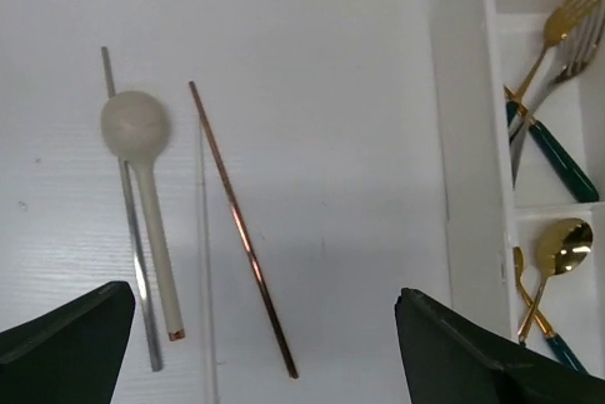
To bring the copper chopstick at pixel (199,104) to the horizontal middle of the image, push it to the right.
From the copper chopstick at pixel (199,104), the spot where the white spoon at pixel (135,124) is lies, in the camera's frame, 38mm left, 21mm down and 29mm back.
